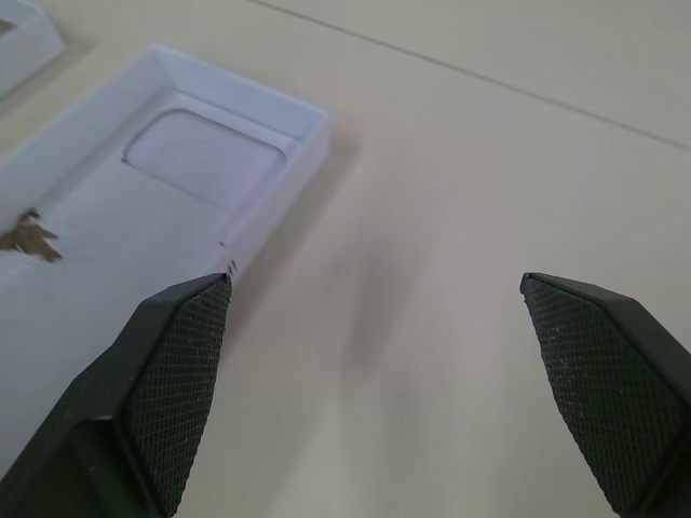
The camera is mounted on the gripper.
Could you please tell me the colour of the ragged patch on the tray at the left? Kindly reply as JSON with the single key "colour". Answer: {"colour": "brown"}
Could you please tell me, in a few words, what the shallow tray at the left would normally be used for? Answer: Holding or storing small items
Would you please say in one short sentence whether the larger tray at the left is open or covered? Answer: The larger tray is open at the top.
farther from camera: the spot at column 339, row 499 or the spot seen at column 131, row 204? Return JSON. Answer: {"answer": "spot seen at column 131, row 204"}
